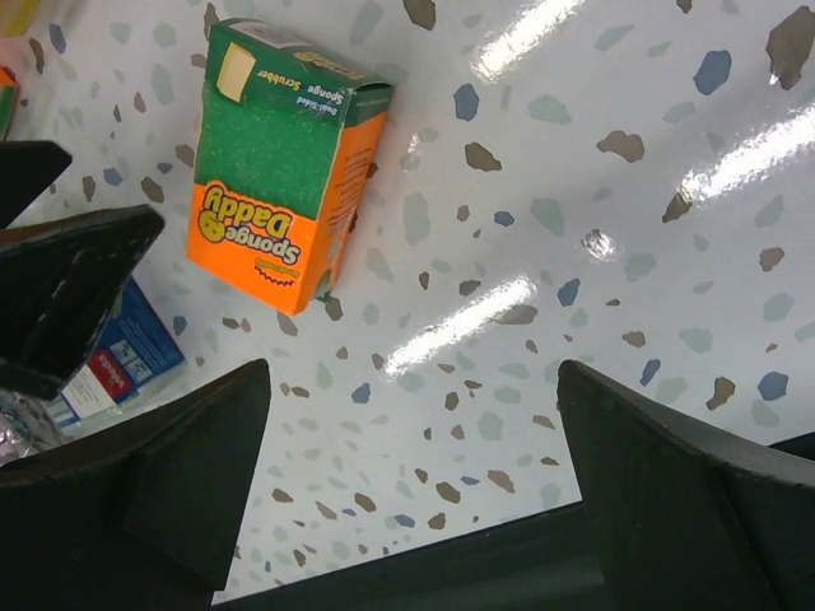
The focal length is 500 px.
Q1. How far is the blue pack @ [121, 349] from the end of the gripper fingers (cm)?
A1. From the end effector fingertips to the blue pack @ [121, 349] it is 26.7 cm.

